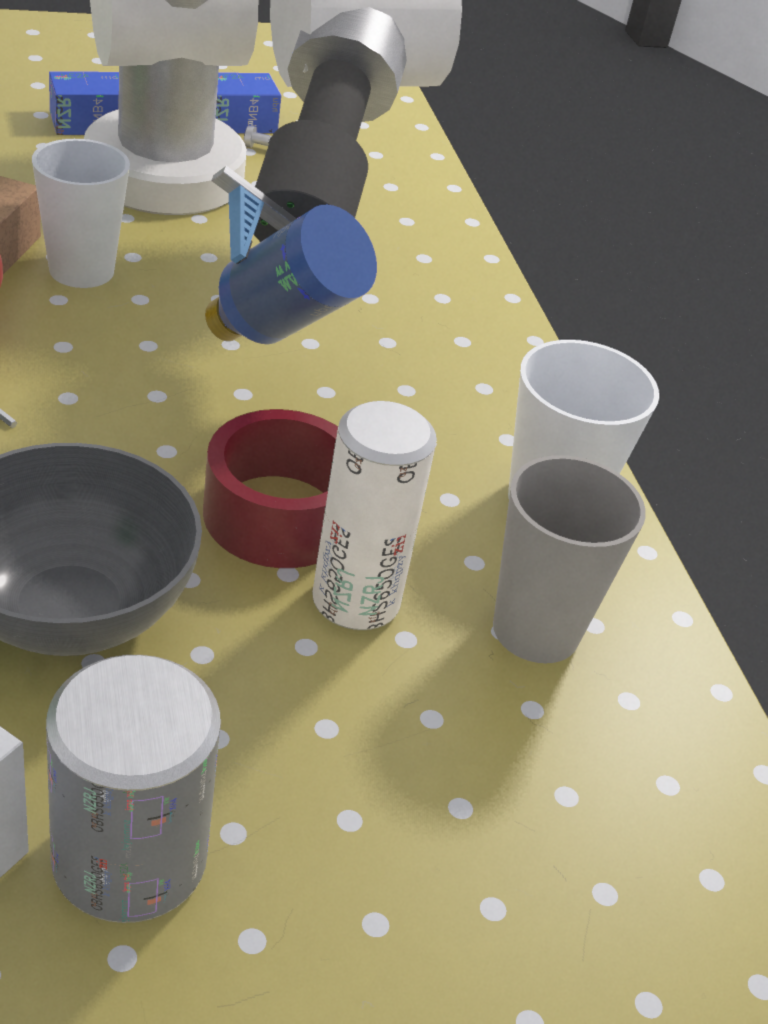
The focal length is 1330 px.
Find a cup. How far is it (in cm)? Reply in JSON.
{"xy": [583, 394], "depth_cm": 88.0}
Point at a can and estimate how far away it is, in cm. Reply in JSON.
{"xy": [372, 513], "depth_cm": 71.6}
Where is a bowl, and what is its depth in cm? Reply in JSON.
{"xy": [89, 546], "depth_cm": 78.9}
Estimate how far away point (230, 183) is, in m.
0.841
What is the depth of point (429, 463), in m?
0.712
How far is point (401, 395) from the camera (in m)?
0.961
